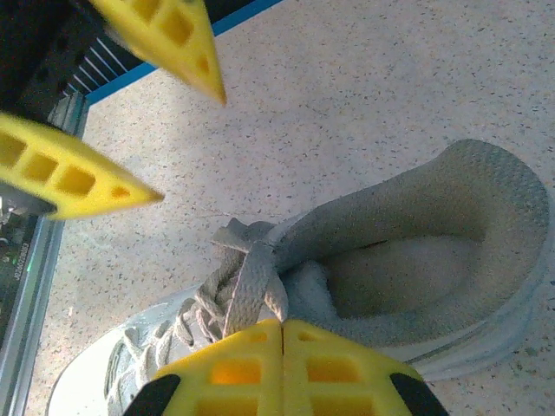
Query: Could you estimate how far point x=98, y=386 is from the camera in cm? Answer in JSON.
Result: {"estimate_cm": 17.0}
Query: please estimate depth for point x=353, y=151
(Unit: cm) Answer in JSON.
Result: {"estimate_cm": 27.3}
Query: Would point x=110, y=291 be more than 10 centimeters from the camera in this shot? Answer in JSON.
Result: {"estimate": true}
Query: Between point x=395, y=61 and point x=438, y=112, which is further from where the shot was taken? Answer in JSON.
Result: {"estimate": "point x=395, y=61"}
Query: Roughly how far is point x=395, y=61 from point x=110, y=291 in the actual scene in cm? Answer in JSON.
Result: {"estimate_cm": 32.7}
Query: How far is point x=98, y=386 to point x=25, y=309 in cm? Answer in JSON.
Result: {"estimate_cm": 22.0}
